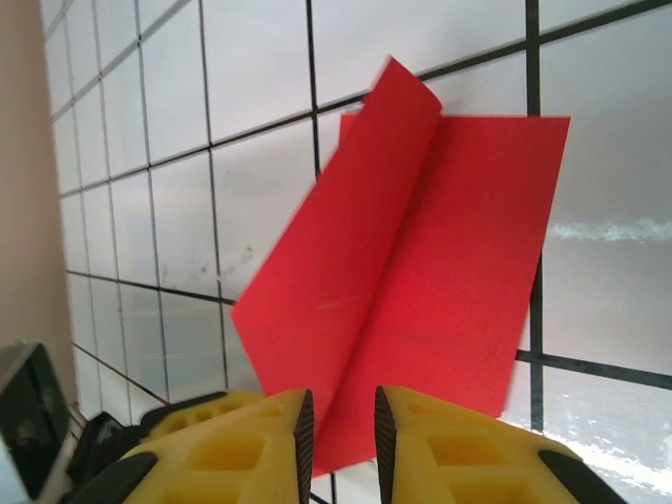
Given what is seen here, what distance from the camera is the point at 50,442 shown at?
0.533 ft

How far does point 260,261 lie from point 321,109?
92 mm

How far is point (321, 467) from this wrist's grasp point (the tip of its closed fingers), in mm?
135

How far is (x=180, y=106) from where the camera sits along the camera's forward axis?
29.2 centimetres

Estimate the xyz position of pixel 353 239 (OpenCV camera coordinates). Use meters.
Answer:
(0.006, -0.006, 0.147)

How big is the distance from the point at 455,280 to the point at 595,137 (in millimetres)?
64

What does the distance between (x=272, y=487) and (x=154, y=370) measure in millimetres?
355

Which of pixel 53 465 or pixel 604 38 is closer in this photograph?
pixel 604 38

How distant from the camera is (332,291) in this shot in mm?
152

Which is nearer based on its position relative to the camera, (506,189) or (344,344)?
(506,189)

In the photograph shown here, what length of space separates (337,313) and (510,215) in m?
0.071

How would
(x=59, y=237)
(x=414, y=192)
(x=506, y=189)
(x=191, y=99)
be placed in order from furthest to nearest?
(x=59, y=237), (x=191, y=99), (x=414, y=192), (x=506, y=189)

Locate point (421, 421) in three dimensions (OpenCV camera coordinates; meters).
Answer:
(0.015, 0.029, 0.072)

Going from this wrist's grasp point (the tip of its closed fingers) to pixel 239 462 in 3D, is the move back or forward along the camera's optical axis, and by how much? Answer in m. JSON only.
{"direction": "back", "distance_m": 0.023}

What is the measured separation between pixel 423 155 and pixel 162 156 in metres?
0.240

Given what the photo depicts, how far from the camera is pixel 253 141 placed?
0.233 meters

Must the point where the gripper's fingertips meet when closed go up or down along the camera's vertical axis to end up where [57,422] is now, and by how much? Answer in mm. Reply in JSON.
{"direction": "down", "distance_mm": 34}

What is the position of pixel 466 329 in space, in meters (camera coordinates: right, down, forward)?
(0.048, 0.027, 0.151)

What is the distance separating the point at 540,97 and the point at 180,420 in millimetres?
189

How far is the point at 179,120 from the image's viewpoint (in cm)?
29.4

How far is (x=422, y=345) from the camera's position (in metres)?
0.166

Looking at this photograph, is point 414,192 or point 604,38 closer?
point 604,38

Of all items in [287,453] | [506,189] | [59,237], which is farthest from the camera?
[59,237]

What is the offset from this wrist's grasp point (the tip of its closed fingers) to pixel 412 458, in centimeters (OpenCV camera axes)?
(0.9, -0.4, -3.2)

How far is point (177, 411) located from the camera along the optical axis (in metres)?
0.188

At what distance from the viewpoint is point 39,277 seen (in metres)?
0.570

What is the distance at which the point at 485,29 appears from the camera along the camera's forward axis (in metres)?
0.137
